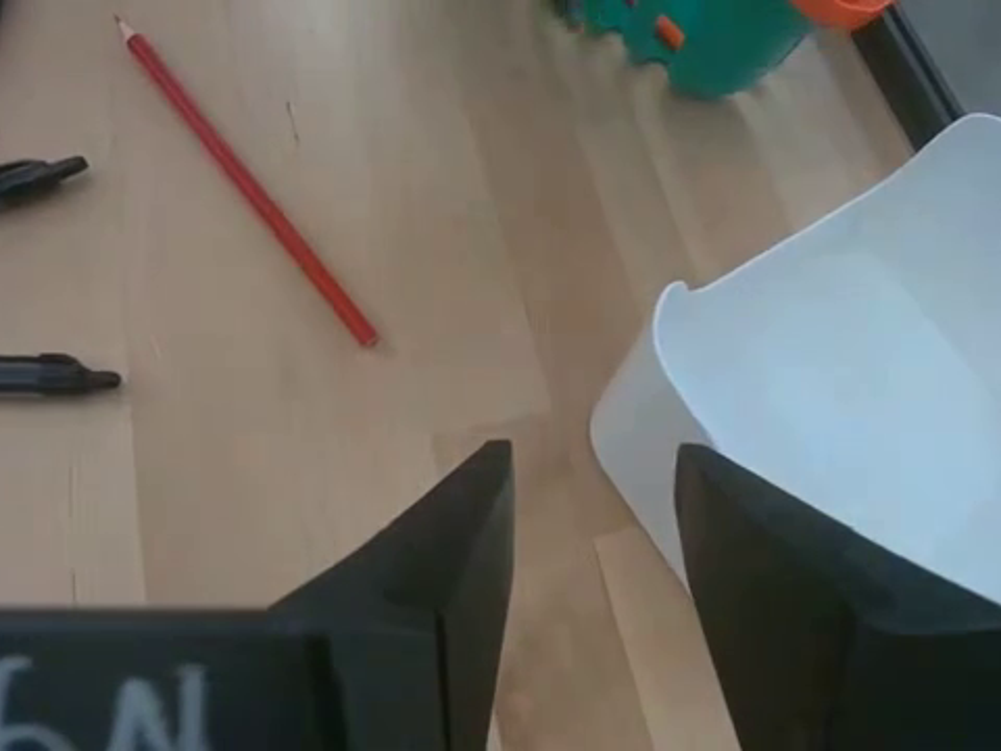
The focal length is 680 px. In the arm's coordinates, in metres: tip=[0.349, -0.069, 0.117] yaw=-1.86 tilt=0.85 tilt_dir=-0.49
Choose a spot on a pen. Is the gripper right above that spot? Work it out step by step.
Pen: at (13, 184)
Where the gripper would land: (476, 603)
Error right in the picture ≈ -0.169 m
Error up in the picture ≈ 0.128 m
Picture right, in the arm's axes = (cos(yaw), sin(yaw)) = (cos(-1.86), sin(-1.86)) = (-0.285, -0.958)
Picture up, in the arm's axes = (-sin(yaw), cos(yaw)) = (0.958, -0.285)
Move = error right × picture right + error up × picture up = -0.169 × (-0.285, -0.958) + 0.128 × (0.958, -0.285) = (0.171, 0.125) m
Goal = tip + move = (0.349, -0.069) + (0.171, 0.125) = (0.520, 0.056) m
Length of the move = √(0.171² + 0.125²) = 0.212 m
Lined up (within 0.02 m)? 0.212 ≥ 0.02, so no
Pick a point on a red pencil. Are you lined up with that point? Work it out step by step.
Red pencil: at (299, 249)
Where the gripper would land: (476, 603)
Error right in the picture ≈ -0.074 m
Error up in the picture ≈ 0.121 m
Picture right, in the arm's axes = (cos(yaw), sin(yaw)) = (cos(-1.86), sin(-1.86)) = (-0.285, -0.958)
Picture up, in the arm's axes = (-sin(yaw), cos(yaw)) = (0.958, -0.285)
Move = error right × picture right + error up × picture up = -0.074 × (-0.285, -0.958) + 0.121 × (0.958, -0.285) = (0.137, 0.036) m
Goal = tip + move = (0.349, -0.069) + (0.137, 0.036) = (0.486, -0.033) m
Length of the move = √(0.137² + 0.036²) = 0.142 m
Lined up (within 0.02 m)? 0.142 ≥ 0.02, so no
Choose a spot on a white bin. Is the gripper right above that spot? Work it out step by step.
White bin: at (883, 366)
Where the gripper would land: (476, 603)
Error right in the picture ≈ 0.174 m
Error up in the picture ≈ 0.106 m
Picture right, in the arm's axes = (cos(yaw), sin(yaw)) = (cos(-1.86), sin(-1.86)) = (-0.285, -0.958)
Picture up, in the arm's axes = (-sin(yaw), cos(yaw)) = (0.958, -0.285)
Move = error right × picture right + error up × picture up = 0.174 × (-0.285, -0.958) + 0.106 × (0.958, -0.285) = (0.052, -0.197) m
Goal = tip + move = (0.349, -0.069) + (0.052, -0.197) = (0.401, -0.266) m
Length of the move = √(0.052² + (-0.197)²) = 0.204 m
Lined up (within 0.02 m)? 0.204 ≥ 0.02, so no
